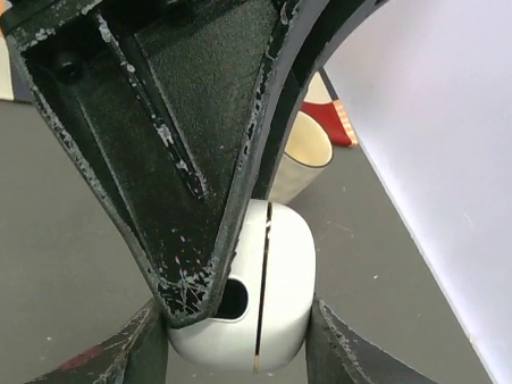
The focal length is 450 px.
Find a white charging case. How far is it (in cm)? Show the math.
Position in the image: (256, 333)
Endpoints: (216, 369), (306, 224)
Span in the image = sqrt((306 - 216)^2 + (369 - 224)^2) = 171 px
Real span: about 5.1 cm
Depth = focal length * real span / span in the image = 450 * 5.1 / 171 = 13.4 cm
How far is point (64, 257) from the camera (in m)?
0.379
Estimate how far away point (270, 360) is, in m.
0.131
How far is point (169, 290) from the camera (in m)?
0.119
